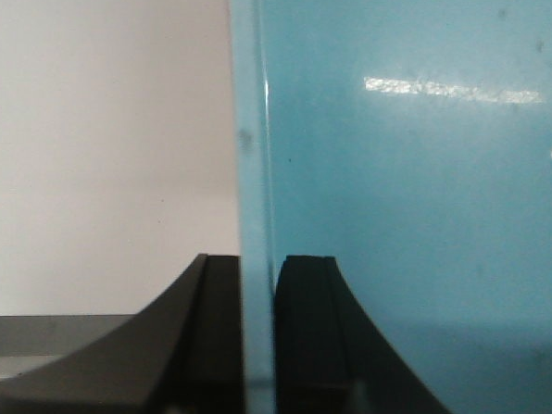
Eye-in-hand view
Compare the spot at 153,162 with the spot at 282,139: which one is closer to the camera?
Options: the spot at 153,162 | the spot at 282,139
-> the spot at 282,139
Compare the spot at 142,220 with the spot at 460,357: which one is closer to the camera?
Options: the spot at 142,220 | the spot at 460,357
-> the spot at 460,357
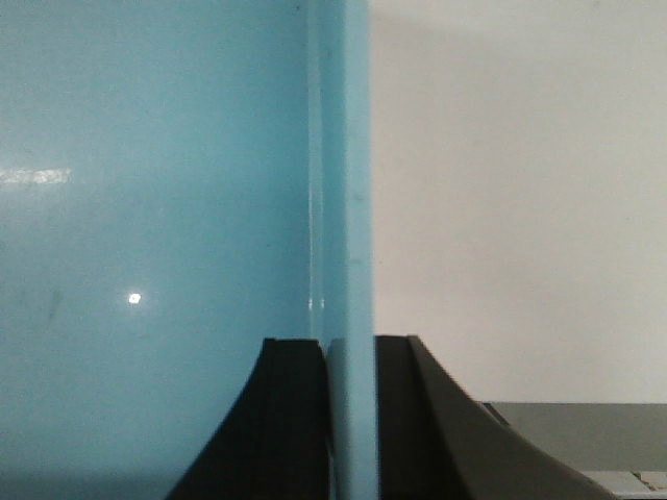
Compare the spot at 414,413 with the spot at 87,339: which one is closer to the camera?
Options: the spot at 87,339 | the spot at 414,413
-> the spot at 414,413
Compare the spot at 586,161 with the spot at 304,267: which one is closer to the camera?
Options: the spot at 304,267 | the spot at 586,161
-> the spot at 304,267
